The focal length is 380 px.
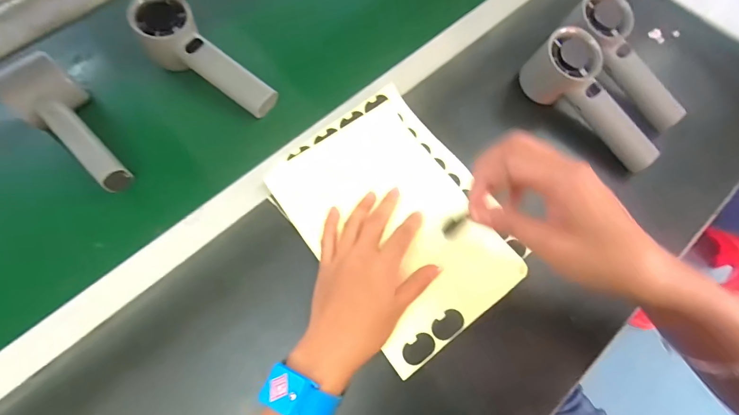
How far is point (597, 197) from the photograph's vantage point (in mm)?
219

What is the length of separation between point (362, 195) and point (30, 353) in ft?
1.009

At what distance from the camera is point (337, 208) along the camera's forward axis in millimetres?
353

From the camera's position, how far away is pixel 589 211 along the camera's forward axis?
0.215m

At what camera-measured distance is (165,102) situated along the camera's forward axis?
0.398 meters

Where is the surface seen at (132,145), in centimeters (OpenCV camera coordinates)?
(-23.2, -6.0, 36.9)

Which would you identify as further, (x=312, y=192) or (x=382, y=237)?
(x=312, y=192)

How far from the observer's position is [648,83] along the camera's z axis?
1.281 feet

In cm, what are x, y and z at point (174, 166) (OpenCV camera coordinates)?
(-19.4, -4.1, 37.6)

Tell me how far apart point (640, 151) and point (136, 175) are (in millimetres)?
490

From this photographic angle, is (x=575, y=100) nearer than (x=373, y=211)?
No

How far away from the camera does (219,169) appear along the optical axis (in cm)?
39.6

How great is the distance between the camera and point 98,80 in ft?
1.323

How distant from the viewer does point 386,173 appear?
0.371 m

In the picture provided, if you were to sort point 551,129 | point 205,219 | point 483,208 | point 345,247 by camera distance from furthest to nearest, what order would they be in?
point 551,129, point 205,219, point 345,247, point 483,208

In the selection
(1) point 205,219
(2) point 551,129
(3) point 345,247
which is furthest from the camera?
(2) point 551,129

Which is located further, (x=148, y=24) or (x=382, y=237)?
(x=148, y=24)

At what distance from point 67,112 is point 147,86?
8.0 centimetres

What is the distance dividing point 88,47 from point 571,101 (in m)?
0.533

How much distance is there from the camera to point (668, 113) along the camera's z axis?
395 mm

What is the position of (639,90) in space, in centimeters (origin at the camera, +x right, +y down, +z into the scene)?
(28.4, -12.3, 39.7)

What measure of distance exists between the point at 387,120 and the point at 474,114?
0.344 feet

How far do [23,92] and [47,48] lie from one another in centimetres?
11.2
